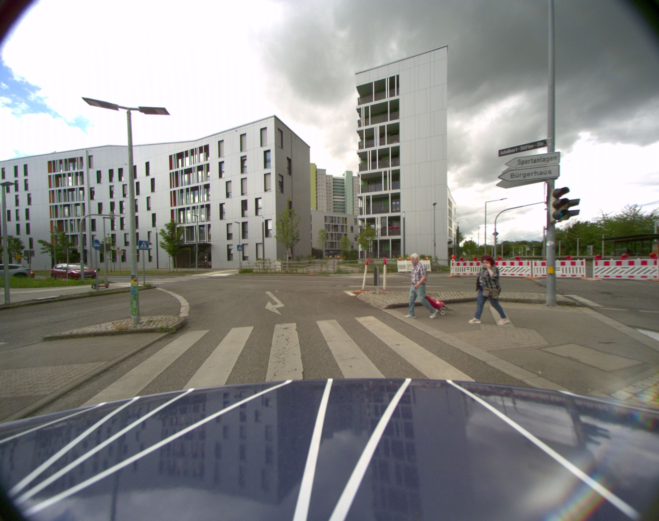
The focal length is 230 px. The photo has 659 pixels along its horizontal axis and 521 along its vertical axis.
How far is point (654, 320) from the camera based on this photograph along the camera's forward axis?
5654 mm

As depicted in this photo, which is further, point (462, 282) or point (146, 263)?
point (146, 263)

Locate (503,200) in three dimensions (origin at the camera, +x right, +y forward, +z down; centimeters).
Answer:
(2095, 2807, -754)

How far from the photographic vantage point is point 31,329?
6.53 meters

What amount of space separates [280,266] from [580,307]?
893 inches

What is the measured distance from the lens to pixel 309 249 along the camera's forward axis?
35047mm

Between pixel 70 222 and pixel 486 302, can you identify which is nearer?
pixel 486 302

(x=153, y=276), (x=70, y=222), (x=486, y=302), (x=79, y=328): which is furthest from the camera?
(x=70, y=222)

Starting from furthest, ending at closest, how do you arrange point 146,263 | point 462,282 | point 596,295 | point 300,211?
point 146,263 → point 300,211 → point 462,282 → point 596,295

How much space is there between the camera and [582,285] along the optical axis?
449 inches

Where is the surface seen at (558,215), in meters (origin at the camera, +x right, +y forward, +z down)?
(5.88, 5.97, -1.24)

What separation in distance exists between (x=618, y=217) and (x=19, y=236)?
410ft

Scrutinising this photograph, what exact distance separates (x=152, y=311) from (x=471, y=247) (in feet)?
253

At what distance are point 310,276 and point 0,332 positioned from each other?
1497 cm

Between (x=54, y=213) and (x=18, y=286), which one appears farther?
(x=54, y=213)

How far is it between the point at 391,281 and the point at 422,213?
15412 millimetres

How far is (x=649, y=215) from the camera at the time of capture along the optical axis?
43561 mm

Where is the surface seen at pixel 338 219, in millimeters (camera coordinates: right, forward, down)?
(2657, 76924, -14475)

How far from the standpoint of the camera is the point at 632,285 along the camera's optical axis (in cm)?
1096

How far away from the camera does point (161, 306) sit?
9.12m

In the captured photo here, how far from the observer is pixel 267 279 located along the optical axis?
60.9ft

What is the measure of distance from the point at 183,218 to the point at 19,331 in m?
33.4

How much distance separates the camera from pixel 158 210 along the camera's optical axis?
36.7 m
